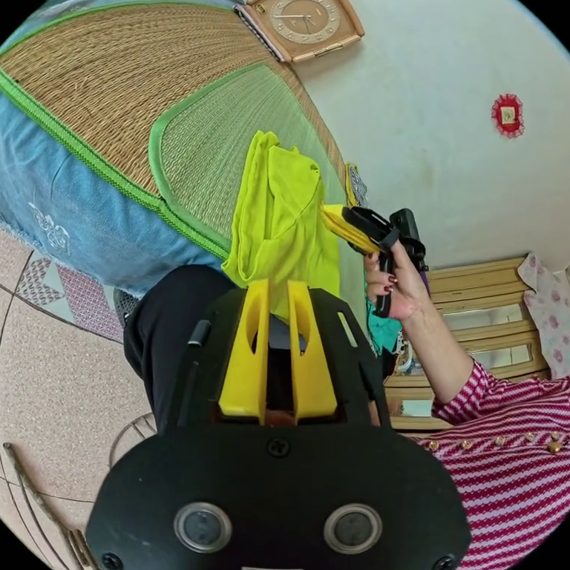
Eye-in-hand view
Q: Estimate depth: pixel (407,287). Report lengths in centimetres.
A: 28.0 centimetres
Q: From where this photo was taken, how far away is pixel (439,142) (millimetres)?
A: 886 millimetres
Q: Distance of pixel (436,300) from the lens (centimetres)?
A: 180.9 centimetres
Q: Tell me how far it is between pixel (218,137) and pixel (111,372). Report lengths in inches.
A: 31.7 inches
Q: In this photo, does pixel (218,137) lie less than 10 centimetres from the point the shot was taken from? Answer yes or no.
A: No
